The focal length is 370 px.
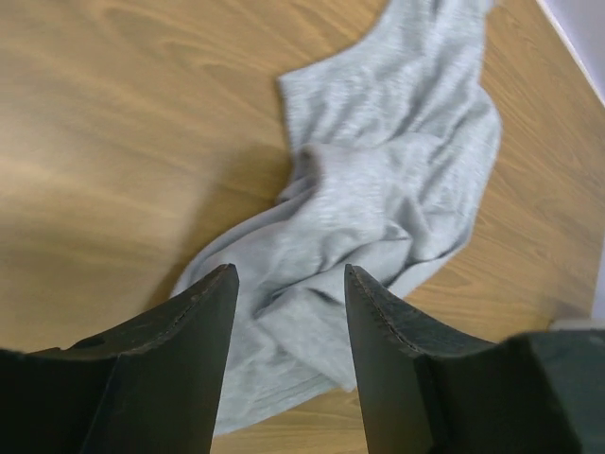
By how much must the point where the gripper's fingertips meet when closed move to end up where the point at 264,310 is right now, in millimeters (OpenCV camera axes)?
(-19, 32, 77)

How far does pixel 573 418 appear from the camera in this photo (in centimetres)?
3.0

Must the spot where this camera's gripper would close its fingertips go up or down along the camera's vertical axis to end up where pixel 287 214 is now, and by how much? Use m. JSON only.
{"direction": "up", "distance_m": 0.027}

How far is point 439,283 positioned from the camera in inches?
15.34

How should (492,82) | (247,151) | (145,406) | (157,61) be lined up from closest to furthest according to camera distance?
(145,406), (157,61), (247,151), (492,82)

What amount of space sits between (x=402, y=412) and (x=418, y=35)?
0.337 meters

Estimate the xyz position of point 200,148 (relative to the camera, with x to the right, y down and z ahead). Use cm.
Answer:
(-6.6, -5.3, 23.3)

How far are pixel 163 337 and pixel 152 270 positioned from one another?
0.156 metres

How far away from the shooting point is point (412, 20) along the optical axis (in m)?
0.322

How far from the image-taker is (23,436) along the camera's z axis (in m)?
0.042

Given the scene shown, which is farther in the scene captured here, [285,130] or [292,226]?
[285,130]

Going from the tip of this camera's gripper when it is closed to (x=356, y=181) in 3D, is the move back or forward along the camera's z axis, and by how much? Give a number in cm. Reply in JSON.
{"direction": "forward", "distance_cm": 7.1}

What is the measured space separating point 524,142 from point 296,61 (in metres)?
0.361

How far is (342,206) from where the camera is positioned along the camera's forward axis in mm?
212

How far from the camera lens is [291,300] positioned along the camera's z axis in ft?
0.764

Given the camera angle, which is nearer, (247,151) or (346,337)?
(247,151)

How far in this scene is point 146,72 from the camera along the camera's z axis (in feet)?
0.694

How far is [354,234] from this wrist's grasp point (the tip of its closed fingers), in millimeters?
92

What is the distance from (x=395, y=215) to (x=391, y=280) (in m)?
0.055

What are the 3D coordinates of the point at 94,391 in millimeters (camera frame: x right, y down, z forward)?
(-29, 22, 50)

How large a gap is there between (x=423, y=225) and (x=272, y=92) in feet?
0.533

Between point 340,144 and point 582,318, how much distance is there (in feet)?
2.087

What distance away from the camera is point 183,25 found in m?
0.222

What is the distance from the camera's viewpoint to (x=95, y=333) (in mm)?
205

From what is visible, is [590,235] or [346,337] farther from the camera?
[590,235]

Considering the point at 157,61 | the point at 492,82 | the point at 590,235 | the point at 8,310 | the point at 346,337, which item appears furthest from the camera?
the point at 590,235

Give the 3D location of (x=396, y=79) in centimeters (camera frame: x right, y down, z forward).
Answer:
(7.6, -12.6, 30.5)
